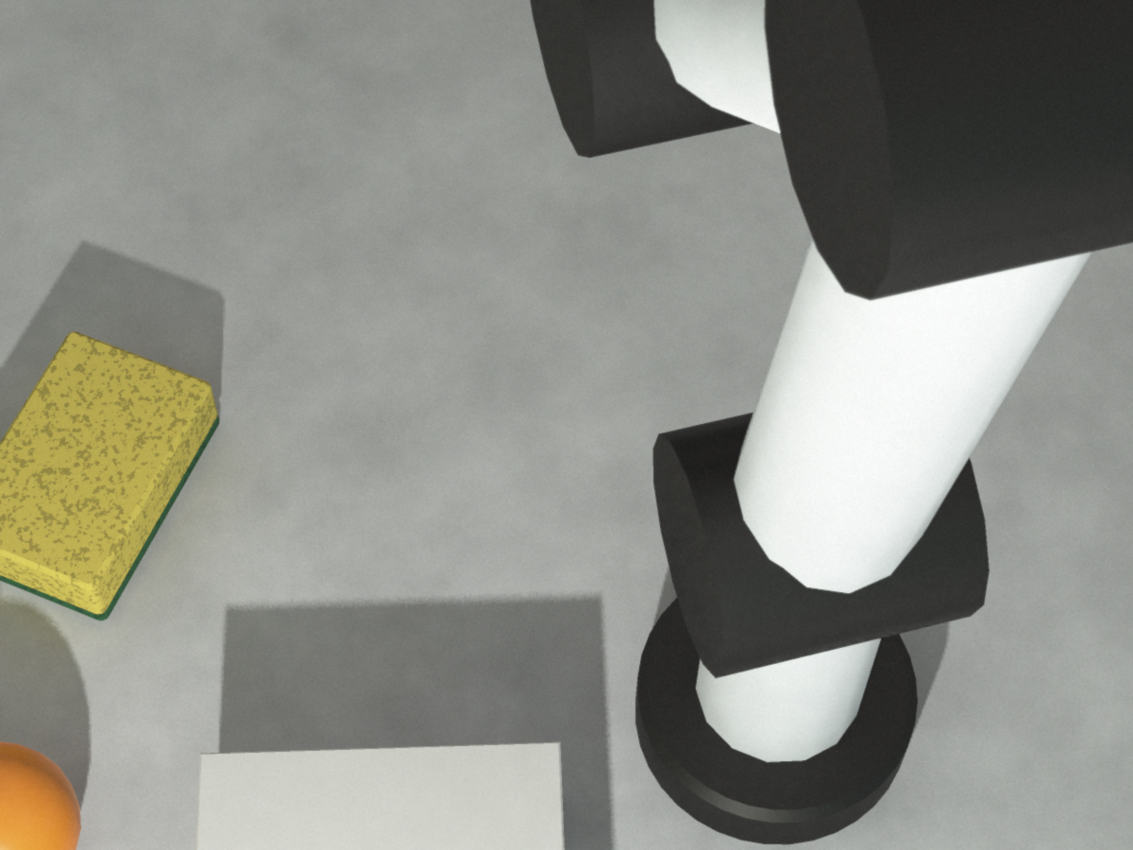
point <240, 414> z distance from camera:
1052 millimeters
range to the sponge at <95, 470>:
998 millimeters
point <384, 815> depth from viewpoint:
902 millimeters
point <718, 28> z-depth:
603 millimeters
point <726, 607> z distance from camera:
777 millimeters
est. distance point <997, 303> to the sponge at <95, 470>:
539 millimeters
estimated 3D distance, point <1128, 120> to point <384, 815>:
509 millimeters
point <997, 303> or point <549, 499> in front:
point <997, 303>
